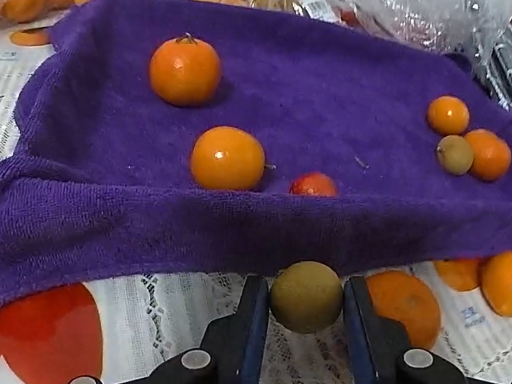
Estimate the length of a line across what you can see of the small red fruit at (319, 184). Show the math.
Real size ~ 2.0 cm
Edges: (291, 184), (335, 184)
Size in pixels = 335 - 291 = 44 px
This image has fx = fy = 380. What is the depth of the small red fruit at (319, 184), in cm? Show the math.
Depth = focal length * real size / size in pixels = 380 * 2.0 / 44 = 17.3 cm
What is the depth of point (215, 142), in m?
0.159
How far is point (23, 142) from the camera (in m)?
0.113
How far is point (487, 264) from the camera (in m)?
0.188
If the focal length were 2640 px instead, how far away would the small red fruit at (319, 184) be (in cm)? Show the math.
Depth = focal length * real size / size in pixels = 2640 * 2.0 / 44 = 120.0 cm
